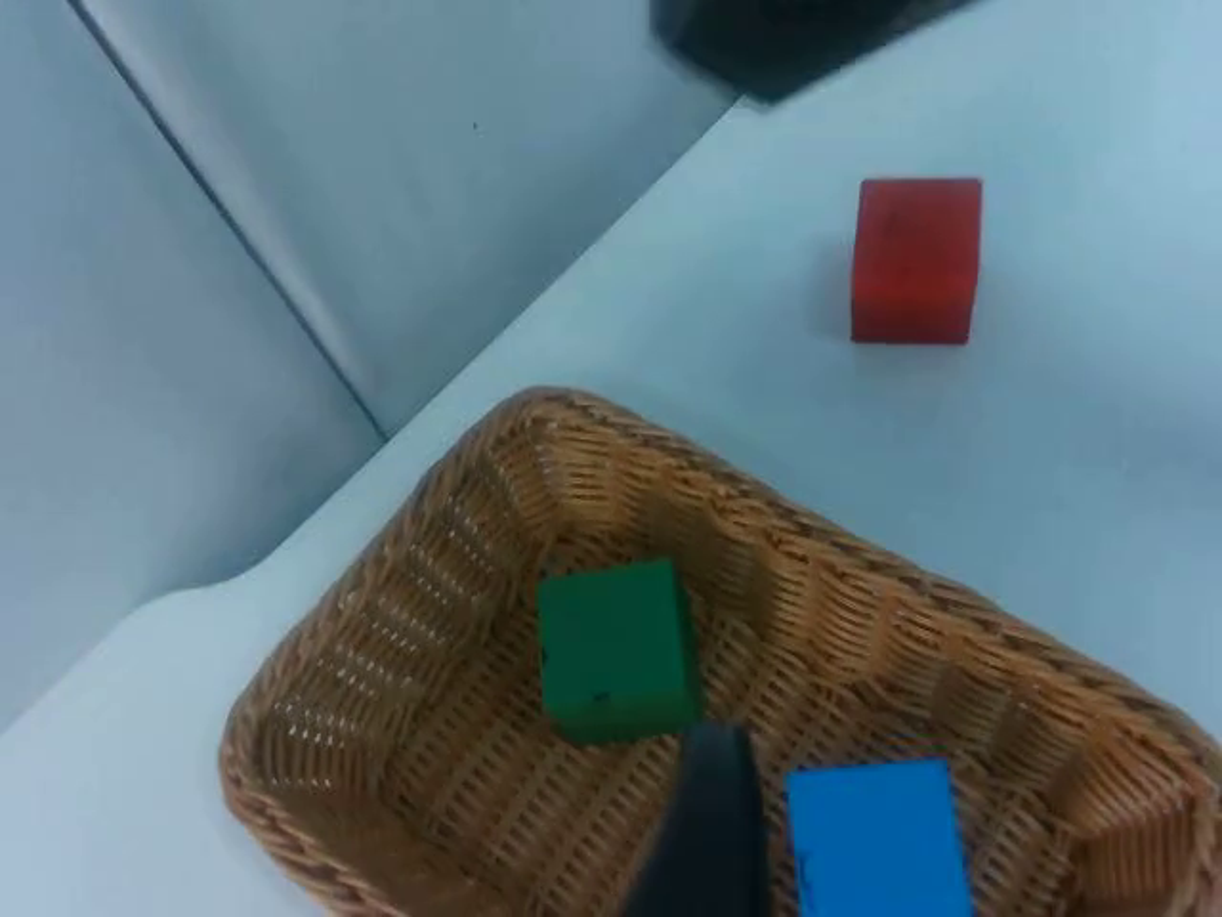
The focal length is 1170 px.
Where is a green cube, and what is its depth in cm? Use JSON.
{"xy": [615, 650], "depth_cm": 39.9}
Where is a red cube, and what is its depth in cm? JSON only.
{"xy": [919, 260], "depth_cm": 46.7}
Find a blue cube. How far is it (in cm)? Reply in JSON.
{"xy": [875, 837], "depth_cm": 35.3}
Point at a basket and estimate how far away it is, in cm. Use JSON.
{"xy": [382, 650], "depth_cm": 44.2}
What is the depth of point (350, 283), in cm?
50.6
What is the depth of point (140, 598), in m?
0.514
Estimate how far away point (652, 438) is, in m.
0.433
